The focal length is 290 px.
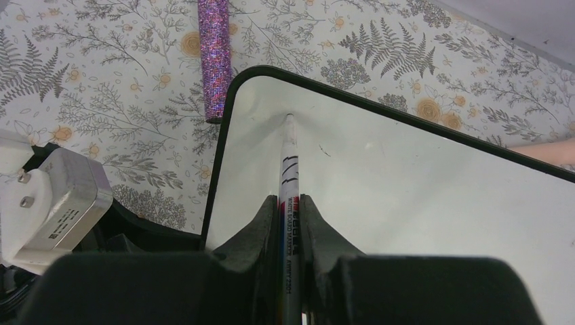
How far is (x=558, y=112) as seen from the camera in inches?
18.70

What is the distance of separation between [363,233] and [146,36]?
391mm

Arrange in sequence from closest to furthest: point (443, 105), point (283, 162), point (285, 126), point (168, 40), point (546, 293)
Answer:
point (283, 162) < point (285, 126) < point (546, 293) < point (168, 40) < point (443, 105)

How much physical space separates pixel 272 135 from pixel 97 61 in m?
0.340

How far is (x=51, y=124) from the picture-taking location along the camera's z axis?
376 mm

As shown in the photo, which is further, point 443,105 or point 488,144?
point 443,105

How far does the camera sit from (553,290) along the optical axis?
0.805ft

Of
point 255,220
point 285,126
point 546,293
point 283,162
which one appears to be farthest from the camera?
point 546,293

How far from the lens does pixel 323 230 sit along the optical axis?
0.094 metres

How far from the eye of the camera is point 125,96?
1.287ft

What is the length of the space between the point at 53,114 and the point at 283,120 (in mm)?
359

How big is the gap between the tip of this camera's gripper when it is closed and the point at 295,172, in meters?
0.021

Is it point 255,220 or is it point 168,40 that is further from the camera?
point 168,40

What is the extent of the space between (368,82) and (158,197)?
1.110 feet

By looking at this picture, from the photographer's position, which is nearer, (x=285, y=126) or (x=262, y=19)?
(x=285, y=126)

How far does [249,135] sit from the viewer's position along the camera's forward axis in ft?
0.664

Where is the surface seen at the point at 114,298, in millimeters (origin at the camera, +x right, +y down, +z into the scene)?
(-18, 14, 30)

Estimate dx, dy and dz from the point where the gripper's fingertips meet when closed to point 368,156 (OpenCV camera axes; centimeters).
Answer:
(5.4, -2.4, 4.9)

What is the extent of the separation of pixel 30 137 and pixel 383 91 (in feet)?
1.585

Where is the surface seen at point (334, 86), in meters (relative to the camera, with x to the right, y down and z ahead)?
(0.065, -0.118, 0.433)

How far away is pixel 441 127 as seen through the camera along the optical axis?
0.183 meters

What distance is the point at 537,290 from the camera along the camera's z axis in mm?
248

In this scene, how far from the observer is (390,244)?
24.3 cm

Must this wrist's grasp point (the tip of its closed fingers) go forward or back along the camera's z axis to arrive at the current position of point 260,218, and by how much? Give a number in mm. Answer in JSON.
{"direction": "back", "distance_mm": 44}

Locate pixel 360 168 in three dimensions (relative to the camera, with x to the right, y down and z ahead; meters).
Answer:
(0.049, 0.002, 0.205)

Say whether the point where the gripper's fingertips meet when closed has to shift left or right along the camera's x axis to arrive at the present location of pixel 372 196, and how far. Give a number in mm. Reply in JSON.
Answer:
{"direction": "right", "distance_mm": 62}
